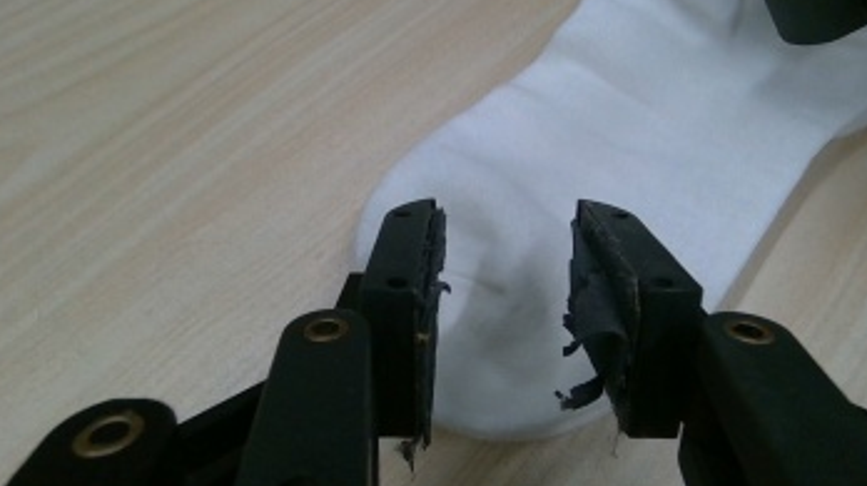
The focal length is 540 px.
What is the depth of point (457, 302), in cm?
10.8
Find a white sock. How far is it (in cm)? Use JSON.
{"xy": [668, 118], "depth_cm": 15.8}
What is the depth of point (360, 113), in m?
0.161
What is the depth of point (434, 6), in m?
0.186
